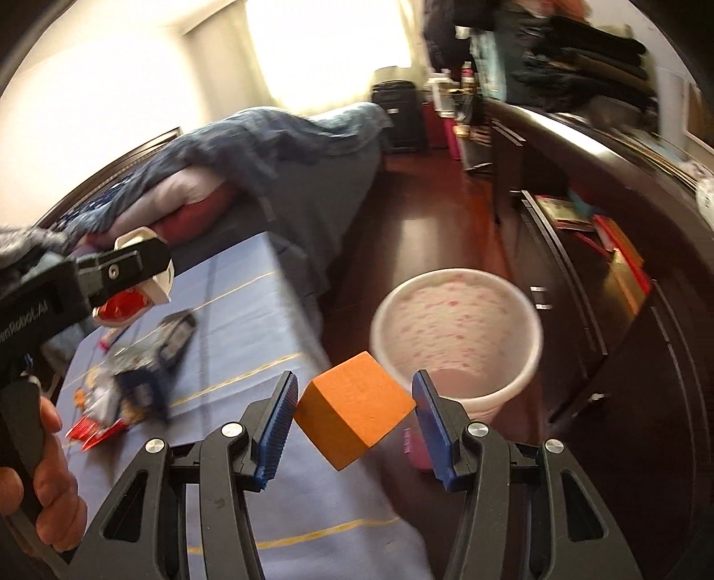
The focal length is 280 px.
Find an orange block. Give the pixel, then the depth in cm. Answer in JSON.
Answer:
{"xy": [354, 408], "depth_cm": 9.9}

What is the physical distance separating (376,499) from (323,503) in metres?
0.037

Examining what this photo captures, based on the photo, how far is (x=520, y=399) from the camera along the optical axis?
602 mm

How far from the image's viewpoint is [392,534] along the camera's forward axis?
0.436ft

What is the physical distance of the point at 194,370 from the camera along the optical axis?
0.865 ft

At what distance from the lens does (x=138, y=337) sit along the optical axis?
0.345m

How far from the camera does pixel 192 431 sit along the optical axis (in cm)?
20.6

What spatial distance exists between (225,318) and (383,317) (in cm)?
20.5

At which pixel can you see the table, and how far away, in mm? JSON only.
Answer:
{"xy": [250, 321], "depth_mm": 298}

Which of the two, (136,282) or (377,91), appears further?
(377,91)

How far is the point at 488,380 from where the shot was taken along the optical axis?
47.4 centimetres

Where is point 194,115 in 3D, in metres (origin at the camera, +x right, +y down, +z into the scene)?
(-1.863, -2.246, 2.219)

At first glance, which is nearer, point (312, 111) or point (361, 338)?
point (361, 338)

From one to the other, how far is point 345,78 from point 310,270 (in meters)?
2.563

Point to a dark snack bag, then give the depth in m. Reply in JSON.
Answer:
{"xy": [147, 361], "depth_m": 0.196}

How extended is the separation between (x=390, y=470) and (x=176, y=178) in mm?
825

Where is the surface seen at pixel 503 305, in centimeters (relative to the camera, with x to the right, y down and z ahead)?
(22.4, -0.1, 36.5)

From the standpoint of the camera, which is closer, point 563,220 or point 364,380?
point 364,380

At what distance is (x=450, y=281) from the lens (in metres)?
0.400

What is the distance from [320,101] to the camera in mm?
2318
